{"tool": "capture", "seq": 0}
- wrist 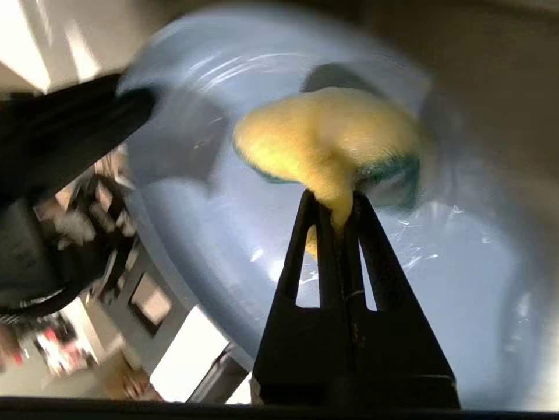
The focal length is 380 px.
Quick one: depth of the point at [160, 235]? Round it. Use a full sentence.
The range from the camera to the point at [160, 235] is 20 centimetres.
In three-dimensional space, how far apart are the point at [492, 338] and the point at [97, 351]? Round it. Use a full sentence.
Measured point to point, the point at [492, 338] and the point at [97, 351] are 164 centimetres apart.
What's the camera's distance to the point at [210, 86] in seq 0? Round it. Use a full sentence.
The point at [210, 86] in seq 0 lies at roughly 16 centimetres from the camera.
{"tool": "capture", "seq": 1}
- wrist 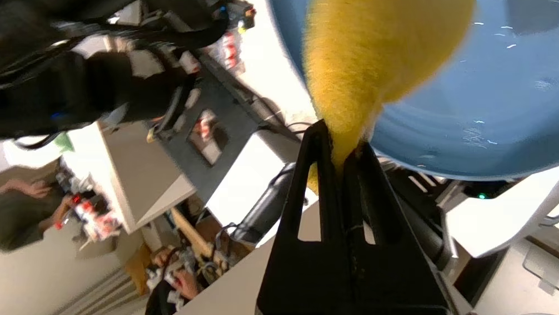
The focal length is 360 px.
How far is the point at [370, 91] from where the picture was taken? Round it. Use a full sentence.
From the lens, the point at [370, 91] is about 10 centimetres away.
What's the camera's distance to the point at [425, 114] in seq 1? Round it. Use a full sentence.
The camera's distance to the point at [425, 114] in seq 1 comes out to 21 centimetres.
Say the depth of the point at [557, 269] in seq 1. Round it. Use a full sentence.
The point at [557, 269] in seq 1 lies at roughly 101 centimetres from the camera.
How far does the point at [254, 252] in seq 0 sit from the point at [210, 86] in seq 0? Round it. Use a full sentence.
The point at [210, 86] in seq 0 and the point at [254, 252] in seq 0 sit about 9 centimetres from each other.
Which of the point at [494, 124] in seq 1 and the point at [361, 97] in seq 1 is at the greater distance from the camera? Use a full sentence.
Seen from the camera, of the point at [494, 124] in seq 1 and the point at [361, 97] in seq 1 the further one is the point at [494, 124] in seq 1.
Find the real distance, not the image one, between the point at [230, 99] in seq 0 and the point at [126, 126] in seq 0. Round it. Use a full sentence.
The 3D distance between the point at [230, 99] in seq 0 and the point at [126, 126] in seq 0 comes to 4 centimetres.
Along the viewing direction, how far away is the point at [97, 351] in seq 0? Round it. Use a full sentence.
The point at [97, 351] in seq 0 lies at roughly 149 centimetres from the camera.
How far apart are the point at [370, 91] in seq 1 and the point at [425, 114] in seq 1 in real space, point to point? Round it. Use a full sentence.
The distance from the point at [370, 91] in seq 1 to the point at [425, 114] in seq 1 is 12 centimetres.
